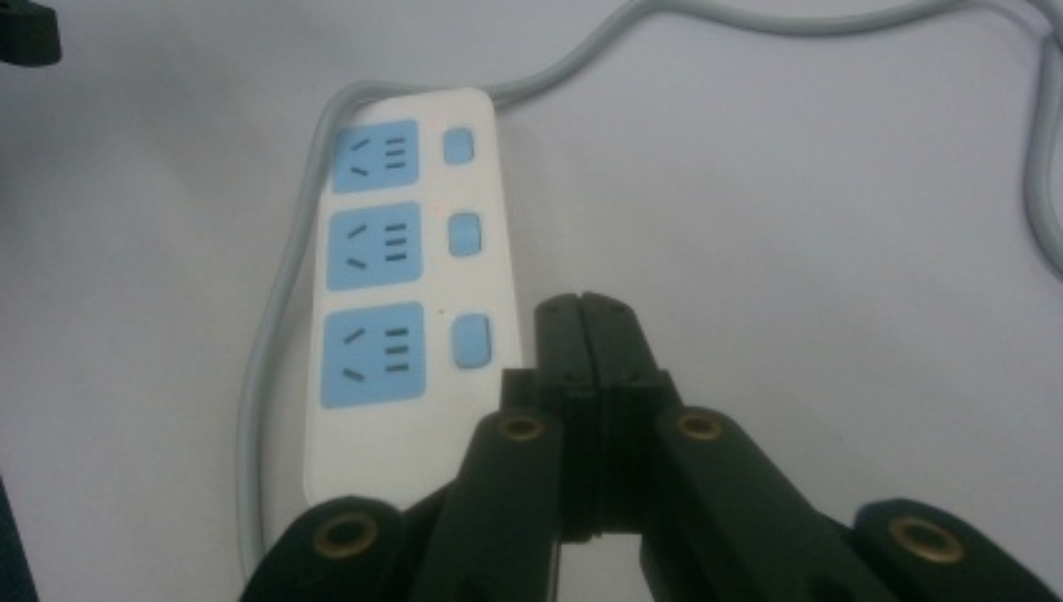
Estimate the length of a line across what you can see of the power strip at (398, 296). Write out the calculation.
True size: about 7.0 cm
Edge pixels: (317, 293), (515, 302)
Size in pixels = sqrt((515 - 317)^2 + (302 - 293)^2) = 198 px
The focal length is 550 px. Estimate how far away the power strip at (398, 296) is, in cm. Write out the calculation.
Depth = focal length * true size / size in pixels = 550 * 7.0 / 198 = 19.4 cm
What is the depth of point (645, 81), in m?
0.266
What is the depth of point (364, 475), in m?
0.163
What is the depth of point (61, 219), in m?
0.250
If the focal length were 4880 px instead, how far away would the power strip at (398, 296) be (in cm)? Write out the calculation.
Depth = focal length * true size / size in pixels = 4880 * 7.0 / 198 = 172.5 cm
